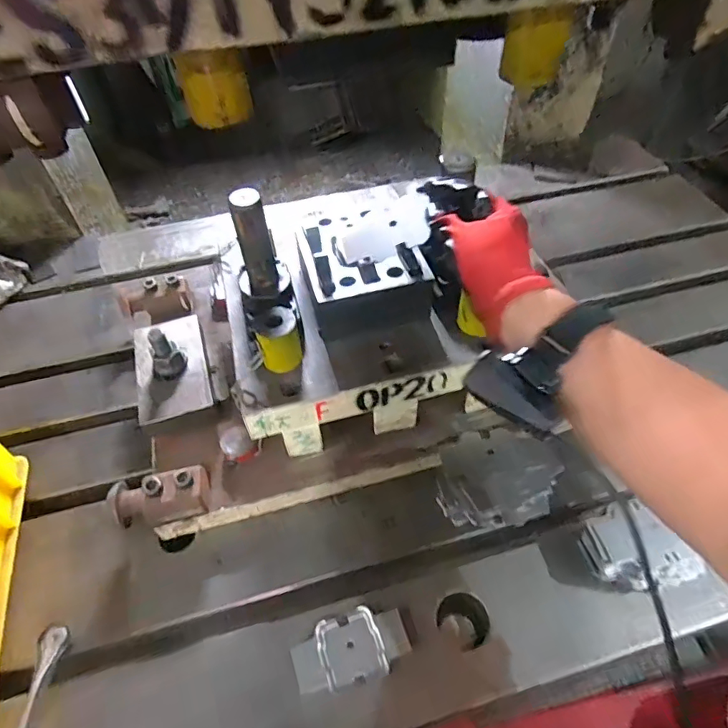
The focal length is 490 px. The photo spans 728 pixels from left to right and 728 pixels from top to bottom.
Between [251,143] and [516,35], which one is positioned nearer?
[516,35]

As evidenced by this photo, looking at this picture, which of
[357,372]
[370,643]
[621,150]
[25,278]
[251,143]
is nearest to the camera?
[370,643]

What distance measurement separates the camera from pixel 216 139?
1.817 metres

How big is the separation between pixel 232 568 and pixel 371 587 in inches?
5.67

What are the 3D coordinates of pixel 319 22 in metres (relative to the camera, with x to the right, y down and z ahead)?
(-0.023, -0.173, 0.249)

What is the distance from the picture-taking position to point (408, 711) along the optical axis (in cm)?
43.9

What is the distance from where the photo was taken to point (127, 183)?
66.08 inches

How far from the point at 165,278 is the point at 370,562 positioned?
0.480 meters

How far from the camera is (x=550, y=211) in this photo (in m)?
0.926

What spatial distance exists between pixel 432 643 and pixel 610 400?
11.74 inches

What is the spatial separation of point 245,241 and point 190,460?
256 millimetres

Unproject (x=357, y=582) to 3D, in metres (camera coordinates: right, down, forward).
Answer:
(-0.006, 0.218, 0.489)

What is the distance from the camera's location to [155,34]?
0.775 feet

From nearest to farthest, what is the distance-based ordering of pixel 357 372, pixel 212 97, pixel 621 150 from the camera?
1. pixel 212 97
2. pixel 357 372
3. pixel 621 150

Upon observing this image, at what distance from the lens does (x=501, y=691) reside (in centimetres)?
44.8

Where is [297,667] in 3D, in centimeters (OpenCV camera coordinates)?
(-6.0, 27.6, 44.7)

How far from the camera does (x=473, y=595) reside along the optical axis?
18.94 inches

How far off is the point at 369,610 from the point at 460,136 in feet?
3.833

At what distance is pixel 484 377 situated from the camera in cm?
35.3

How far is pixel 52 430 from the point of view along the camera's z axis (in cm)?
62.8

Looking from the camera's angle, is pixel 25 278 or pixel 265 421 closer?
pixel 265 421

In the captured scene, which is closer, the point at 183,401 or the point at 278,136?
the point at 183,401

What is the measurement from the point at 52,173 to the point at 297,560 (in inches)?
31.67
